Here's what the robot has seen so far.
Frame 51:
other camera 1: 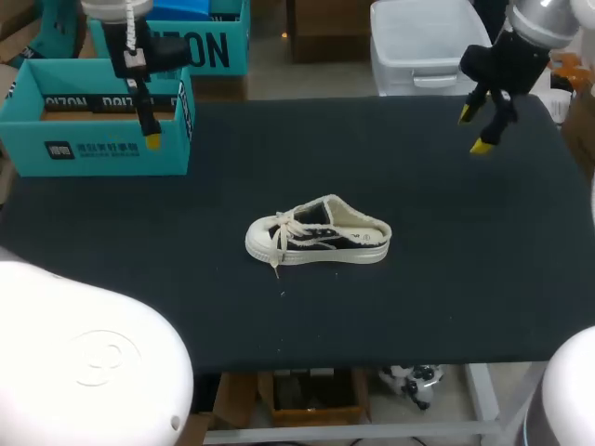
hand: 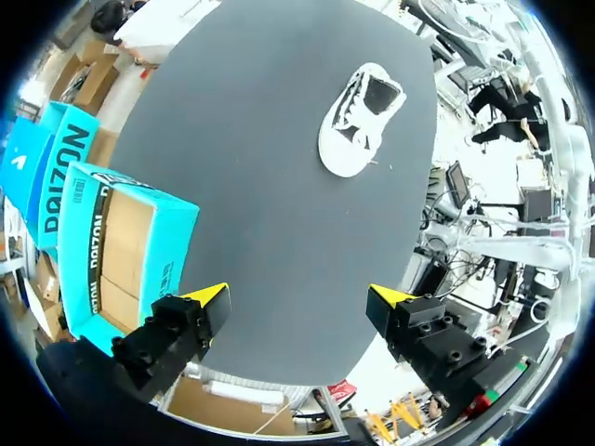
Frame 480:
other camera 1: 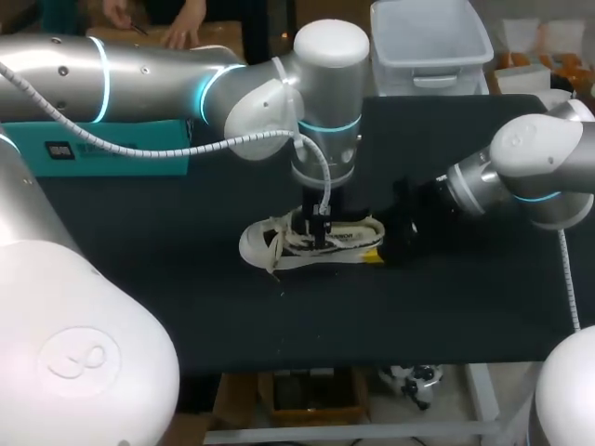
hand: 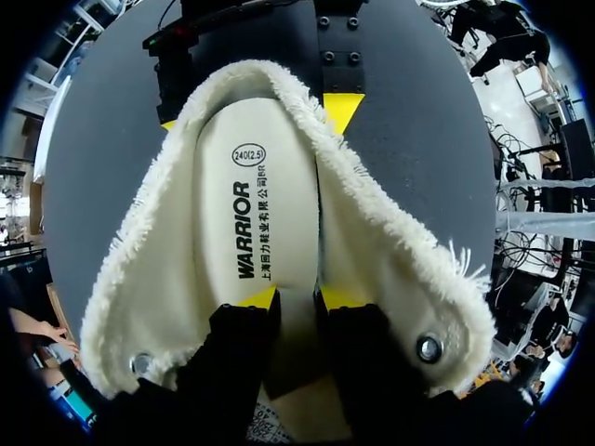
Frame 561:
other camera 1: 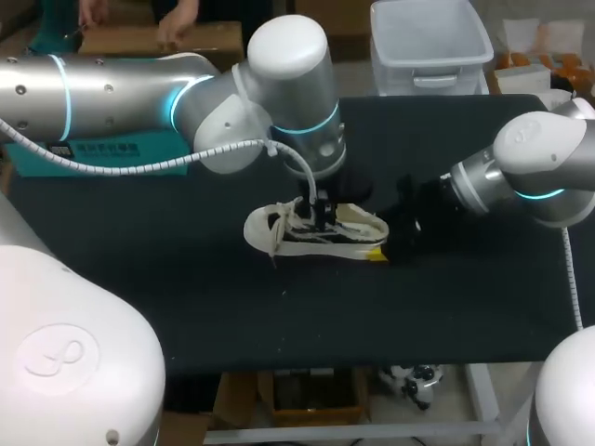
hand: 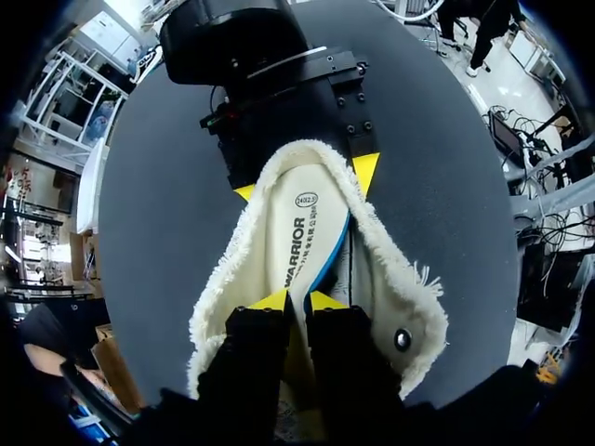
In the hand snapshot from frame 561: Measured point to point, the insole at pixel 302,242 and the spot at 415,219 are 4.1 inches apart.
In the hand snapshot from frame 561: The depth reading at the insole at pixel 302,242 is 4.4 inches.
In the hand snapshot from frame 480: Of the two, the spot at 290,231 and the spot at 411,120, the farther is the spot at 411,120.
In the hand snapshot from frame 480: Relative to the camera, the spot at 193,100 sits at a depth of 2.7 inches.
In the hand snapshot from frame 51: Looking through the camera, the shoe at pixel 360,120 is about 10.5 inches away.
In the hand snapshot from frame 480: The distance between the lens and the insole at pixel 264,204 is 3.2 inches.
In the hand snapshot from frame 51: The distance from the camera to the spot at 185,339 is 2.4 inches.
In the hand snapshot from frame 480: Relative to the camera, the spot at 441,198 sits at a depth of 4.7 inches.
